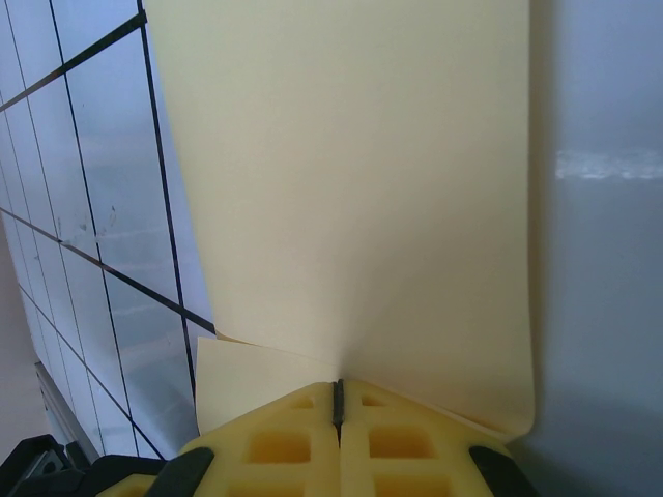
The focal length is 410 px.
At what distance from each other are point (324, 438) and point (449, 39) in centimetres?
6.4

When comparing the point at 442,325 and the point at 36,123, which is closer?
the point at 442,325

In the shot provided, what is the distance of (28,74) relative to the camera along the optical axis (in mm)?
251

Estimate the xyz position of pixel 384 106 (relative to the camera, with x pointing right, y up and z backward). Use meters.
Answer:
(0.009, 0.025, -0.071)

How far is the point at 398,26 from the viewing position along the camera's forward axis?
66 millimetres

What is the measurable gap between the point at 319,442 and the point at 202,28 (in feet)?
0.336

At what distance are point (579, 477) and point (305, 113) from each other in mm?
80

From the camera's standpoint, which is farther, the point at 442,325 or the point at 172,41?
the point at 172,41

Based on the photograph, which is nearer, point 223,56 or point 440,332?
point 440,332

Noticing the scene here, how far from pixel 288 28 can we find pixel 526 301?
69 millimetres

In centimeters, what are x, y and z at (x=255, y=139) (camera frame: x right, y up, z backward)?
(-1.8, 2.8, -9.9)

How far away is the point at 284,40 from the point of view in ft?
0.279

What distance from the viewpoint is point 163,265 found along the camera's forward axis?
0.520 feet

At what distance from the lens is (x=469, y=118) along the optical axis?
0.199ft

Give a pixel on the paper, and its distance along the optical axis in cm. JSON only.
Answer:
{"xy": [363, 186], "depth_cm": 7.8}

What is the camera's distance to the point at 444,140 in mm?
64

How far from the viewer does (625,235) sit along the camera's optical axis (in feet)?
0.164

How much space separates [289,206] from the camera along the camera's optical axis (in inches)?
3.75
